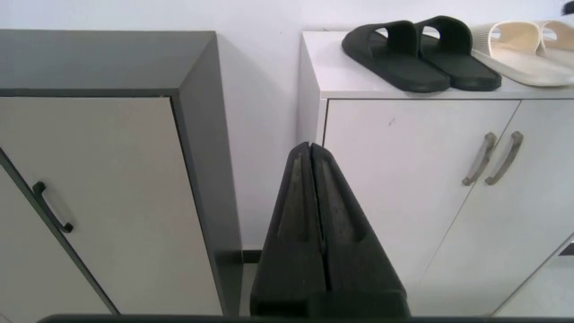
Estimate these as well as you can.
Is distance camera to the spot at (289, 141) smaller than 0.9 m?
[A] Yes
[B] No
A
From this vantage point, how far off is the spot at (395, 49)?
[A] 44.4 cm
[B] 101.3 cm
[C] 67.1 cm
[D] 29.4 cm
A
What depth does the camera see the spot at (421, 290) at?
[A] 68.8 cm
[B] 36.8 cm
A
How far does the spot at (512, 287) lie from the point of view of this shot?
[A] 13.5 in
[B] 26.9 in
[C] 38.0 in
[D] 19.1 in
B
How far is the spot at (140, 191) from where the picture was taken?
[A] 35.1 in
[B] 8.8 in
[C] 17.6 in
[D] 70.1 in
C
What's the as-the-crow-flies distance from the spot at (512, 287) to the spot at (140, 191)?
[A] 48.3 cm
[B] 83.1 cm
B
